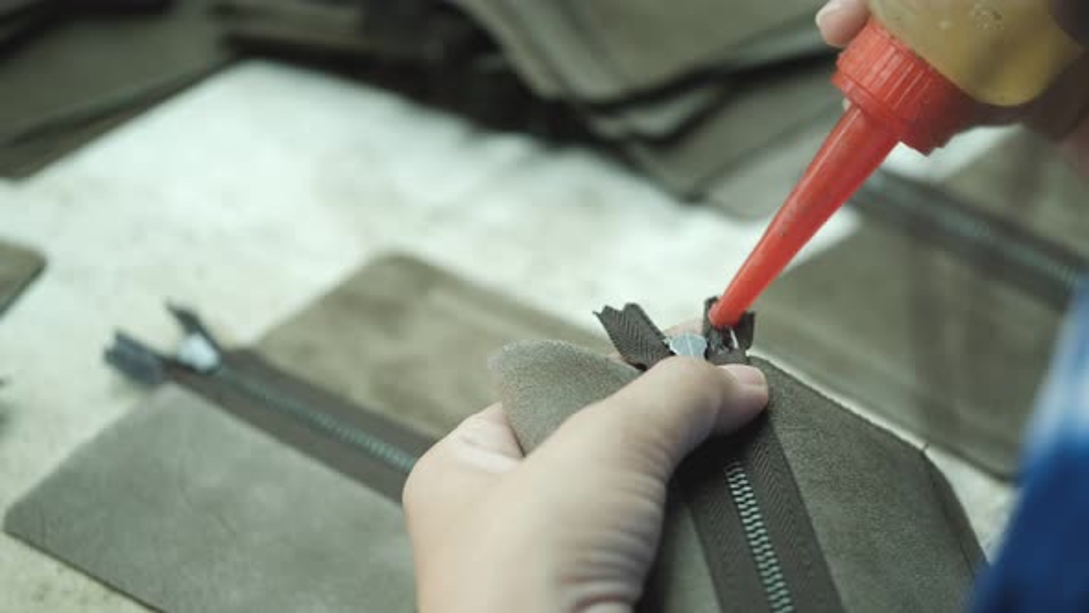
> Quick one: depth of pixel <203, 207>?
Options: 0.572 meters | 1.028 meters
0.572 meters
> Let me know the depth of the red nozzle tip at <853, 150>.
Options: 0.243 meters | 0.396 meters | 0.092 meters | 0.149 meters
0.396 meters
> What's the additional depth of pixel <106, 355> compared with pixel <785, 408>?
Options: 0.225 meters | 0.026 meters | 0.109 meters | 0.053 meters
0.109 meters
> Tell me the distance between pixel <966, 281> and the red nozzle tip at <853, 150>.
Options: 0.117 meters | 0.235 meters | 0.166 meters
0.166 meters
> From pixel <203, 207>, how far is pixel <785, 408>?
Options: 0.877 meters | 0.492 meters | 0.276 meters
0.276 meters
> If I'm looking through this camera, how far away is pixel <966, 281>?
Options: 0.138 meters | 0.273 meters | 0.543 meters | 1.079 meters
0.543 meters
